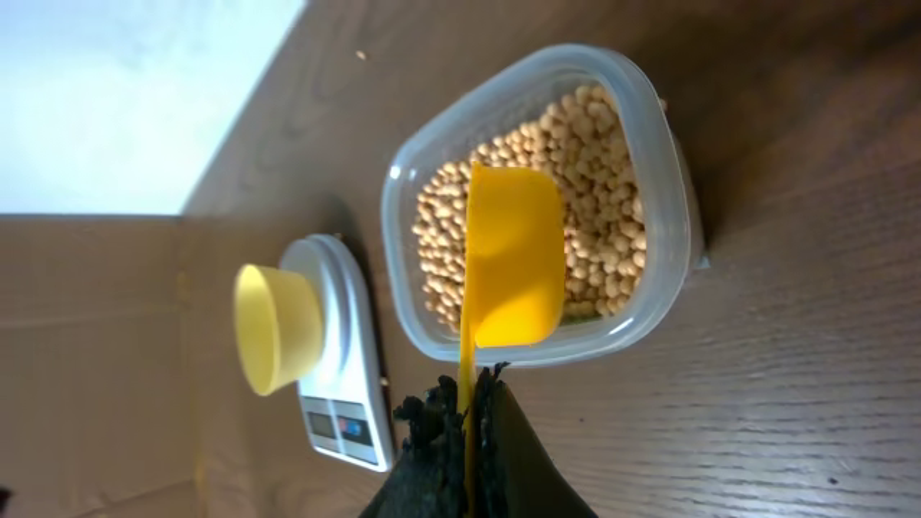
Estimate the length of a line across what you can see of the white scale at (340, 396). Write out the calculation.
Actual size ≈ 21.9 cm
Edge pixels: (314, 234), (353, 463)
Size in the image = √((353 − 314)² + (463 − 234)²) = 232 px
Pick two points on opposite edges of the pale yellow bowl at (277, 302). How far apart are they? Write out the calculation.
Actual size ≈ 10.0 cm
Edge pixels: (275, 269), (282, 385)
Size in the image = √((282 − 275)² + (385 − 269)²) = 116 px
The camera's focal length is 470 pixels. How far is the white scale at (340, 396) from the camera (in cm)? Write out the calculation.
Depth = focal length × actual size ÷ size in the image = 470 × 21.9 ÷ 232 = 44.4 cm
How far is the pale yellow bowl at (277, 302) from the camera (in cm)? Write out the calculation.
Depth = focal length × actual size ÷ size in the image = 470 × 10.0 ÷ 116 = 40.5 cm
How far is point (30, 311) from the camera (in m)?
0.925
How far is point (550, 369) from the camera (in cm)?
27.5
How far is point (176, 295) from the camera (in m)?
1.082
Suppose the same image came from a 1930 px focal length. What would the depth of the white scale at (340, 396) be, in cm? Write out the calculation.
Depth = focal length × actual size ÷ size in the image = 1930 × 21.9 ÷ 232 = 182.2 cm
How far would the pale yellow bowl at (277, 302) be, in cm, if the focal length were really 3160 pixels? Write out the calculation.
Depth = focal length × actual size ÷ size in the image = 3160 × 10.0 ÷ 116 = 272.4 cm
